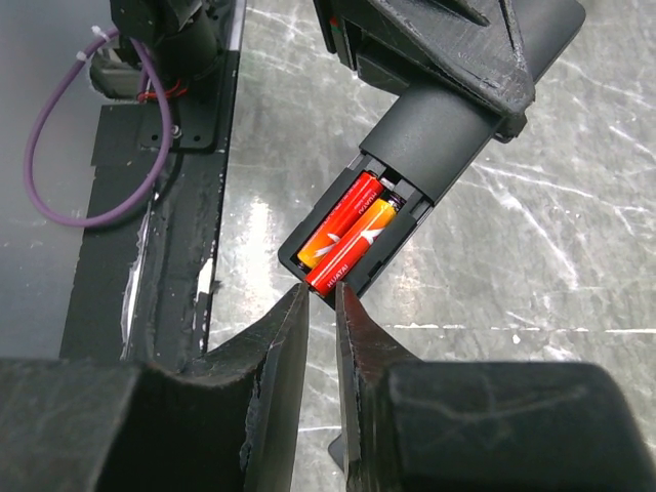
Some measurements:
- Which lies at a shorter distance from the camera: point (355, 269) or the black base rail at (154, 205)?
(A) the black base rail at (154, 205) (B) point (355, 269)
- (B) point (355, 269)
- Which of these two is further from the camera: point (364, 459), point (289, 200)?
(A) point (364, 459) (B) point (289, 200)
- (B) point (289, 200)
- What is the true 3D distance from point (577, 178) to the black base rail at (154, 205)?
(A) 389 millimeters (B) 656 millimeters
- (A) 389 millimeters
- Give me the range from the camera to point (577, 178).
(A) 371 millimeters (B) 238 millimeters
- (A) 371 millimeters
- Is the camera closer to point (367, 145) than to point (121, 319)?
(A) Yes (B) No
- (A) Yes
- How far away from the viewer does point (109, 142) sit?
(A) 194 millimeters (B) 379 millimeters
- (B) 379 millimeters
